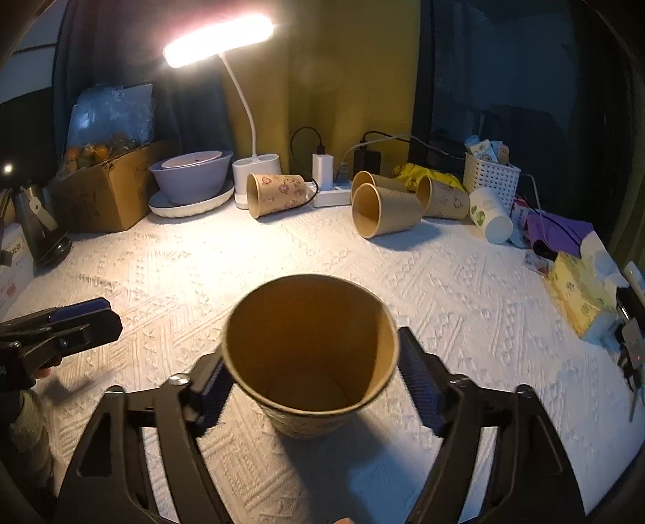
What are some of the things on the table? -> Paper cups, a lamp, a bowl, a cardboard box, a basket and a tissue box
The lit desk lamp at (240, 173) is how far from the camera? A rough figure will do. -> 16 in.
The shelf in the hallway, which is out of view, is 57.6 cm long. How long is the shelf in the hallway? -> 57.6 cm
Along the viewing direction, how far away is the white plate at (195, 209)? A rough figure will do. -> 15 in.
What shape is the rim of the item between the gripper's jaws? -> The rim is round.
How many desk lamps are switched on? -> One desk lamp is switched on.
